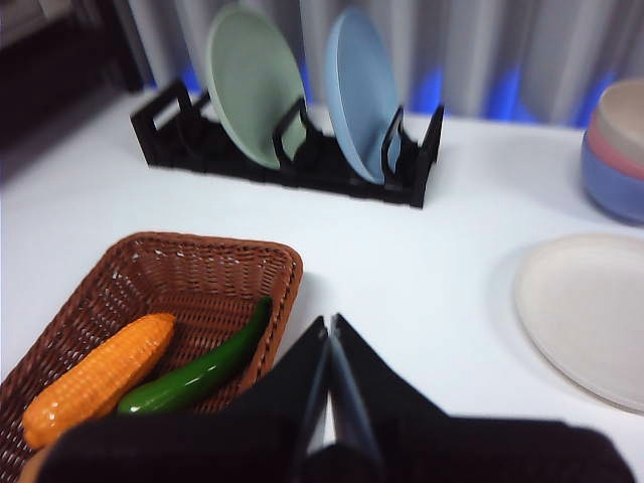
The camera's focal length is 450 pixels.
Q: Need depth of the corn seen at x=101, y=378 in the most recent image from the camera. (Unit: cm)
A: Approximately 34.9 cm.
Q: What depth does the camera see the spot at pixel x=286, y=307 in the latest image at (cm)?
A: Approximately 38.2 cm.
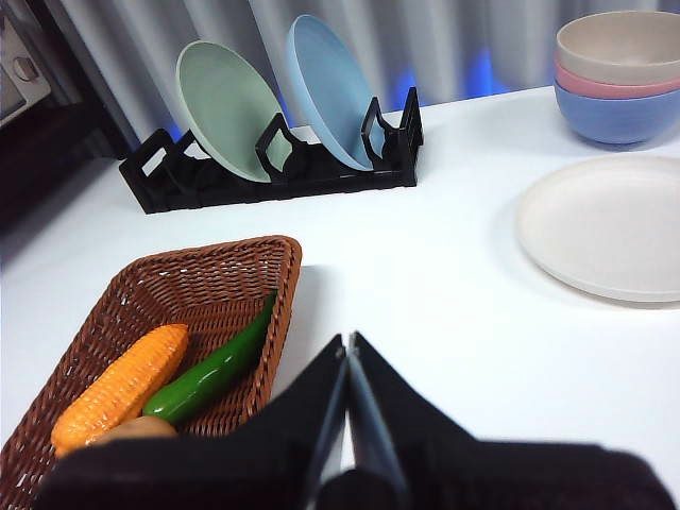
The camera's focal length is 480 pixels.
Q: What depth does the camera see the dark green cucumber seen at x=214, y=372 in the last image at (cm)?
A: Approximately 38.1 cm.
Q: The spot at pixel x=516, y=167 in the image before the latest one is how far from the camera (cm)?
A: The spot at pixel x=516, y=167 in the image before the latest one sits about 62.1 cm away.
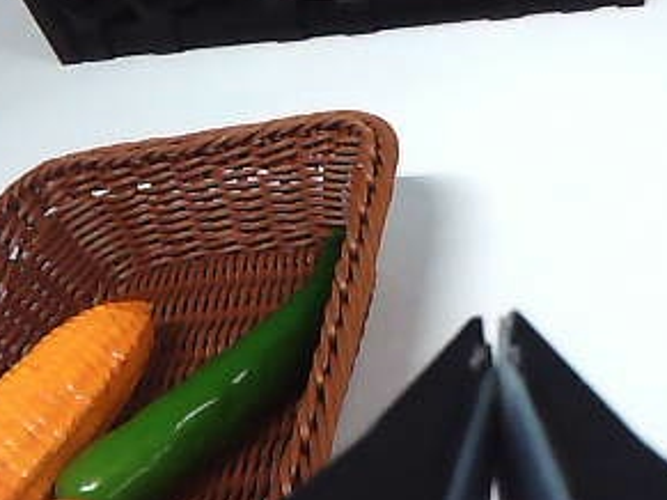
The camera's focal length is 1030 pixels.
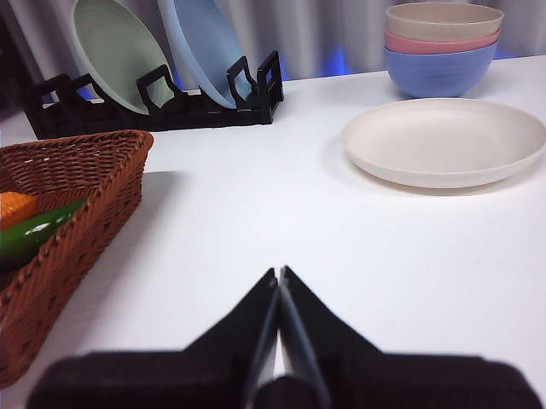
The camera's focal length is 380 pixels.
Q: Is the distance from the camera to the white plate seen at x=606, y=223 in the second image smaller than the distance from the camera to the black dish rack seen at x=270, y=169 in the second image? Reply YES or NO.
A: YES
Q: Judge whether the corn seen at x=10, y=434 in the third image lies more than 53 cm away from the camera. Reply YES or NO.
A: NO
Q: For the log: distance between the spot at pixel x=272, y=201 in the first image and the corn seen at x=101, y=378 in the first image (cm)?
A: approx 31.2 cm
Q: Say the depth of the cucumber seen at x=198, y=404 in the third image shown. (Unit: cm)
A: Estimated at 40.2 cm.
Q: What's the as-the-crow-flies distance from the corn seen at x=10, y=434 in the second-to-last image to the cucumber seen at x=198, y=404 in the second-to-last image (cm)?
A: roughly 6.6 cm
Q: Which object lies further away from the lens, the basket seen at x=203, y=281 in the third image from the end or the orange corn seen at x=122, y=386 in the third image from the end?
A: The basket is deeper.
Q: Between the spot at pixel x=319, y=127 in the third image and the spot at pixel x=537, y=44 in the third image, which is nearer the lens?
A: That's the spot at pixel x=319, y=127 in the third image.
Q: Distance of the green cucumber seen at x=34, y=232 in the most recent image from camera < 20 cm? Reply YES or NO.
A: NO
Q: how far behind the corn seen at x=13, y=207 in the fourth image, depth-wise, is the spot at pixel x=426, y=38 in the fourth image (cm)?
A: 13.1 cm, approximately.
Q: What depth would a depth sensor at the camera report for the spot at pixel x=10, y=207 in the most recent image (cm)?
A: About 34.6 cm from the camera.
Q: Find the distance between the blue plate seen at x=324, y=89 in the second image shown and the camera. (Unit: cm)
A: 60.2 cm, roughly.
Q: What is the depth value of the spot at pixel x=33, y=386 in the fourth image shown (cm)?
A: Depth: 24.0 cm.
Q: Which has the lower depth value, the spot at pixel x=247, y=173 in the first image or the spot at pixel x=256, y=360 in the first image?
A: That's the spot at pixel x=256, y=360 in the first image.
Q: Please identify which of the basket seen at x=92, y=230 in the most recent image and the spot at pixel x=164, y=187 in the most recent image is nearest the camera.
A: I'd say the basket seen at x=92, y=230 in the most recent image.
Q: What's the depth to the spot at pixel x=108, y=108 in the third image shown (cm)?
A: It's roughly 68.5 cm from the lens.
